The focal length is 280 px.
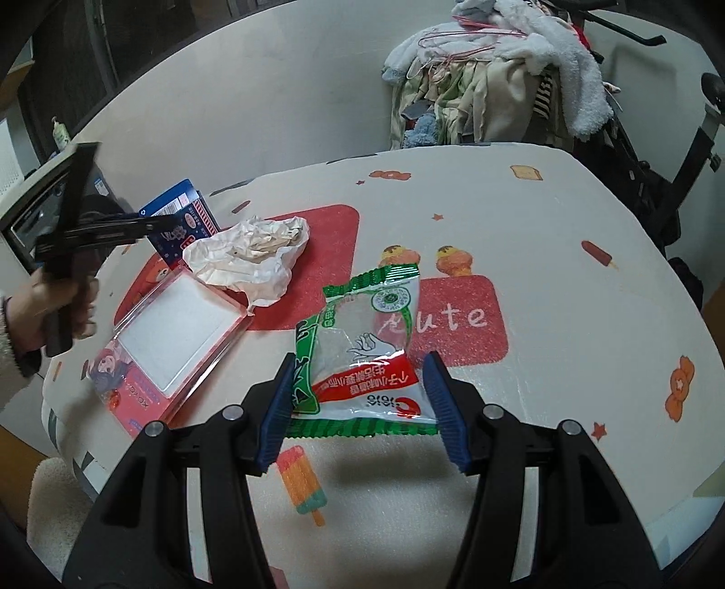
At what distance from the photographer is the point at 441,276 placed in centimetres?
21.9

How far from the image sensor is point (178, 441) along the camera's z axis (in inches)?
2.46

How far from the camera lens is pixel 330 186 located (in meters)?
0.372

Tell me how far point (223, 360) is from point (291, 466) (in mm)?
111

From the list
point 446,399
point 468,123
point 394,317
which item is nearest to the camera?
point 446,399

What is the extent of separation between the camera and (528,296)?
0.186m

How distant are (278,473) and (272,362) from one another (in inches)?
3.34

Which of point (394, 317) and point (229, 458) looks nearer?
point (229, 458)

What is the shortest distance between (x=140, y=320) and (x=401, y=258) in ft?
0.819

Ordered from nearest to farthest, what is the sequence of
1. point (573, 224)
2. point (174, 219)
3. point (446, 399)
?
1. point (446, 399)
2. point (573, 224)
3. point (174, 219)

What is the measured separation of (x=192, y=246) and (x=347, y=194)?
0.200m

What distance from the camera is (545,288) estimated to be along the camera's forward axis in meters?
0.186

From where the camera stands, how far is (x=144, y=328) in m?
0.192

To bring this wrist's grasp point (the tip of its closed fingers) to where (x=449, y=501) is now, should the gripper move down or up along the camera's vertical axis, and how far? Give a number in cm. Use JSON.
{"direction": "down", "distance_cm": 7.7}

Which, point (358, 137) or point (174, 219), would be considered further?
point (358, 137)

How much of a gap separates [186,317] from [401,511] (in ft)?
0.722

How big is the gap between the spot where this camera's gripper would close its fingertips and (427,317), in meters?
0.082

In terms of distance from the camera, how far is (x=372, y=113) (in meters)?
0.965

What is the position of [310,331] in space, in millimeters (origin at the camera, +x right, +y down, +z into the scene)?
(-23, 18, 121)

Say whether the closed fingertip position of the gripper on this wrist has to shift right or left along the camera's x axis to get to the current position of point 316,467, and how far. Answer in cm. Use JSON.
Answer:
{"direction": "left", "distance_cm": 2.9}

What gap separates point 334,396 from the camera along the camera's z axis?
0.330 ft

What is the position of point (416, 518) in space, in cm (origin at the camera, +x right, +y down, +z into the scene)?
(2.9, 12.2, 11.0)

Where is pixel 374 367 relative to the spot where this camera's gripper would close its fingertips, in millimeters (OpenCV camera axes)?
(3, -7, -26)

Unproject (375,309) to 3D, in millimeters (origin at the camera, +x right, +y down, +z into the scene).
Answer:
(5, 8, 119)

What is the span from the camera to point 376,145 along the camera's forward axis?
106.7 centimetres

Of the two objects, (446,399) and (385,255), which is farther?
(385,255)

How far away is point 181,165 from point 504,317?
1294 mm
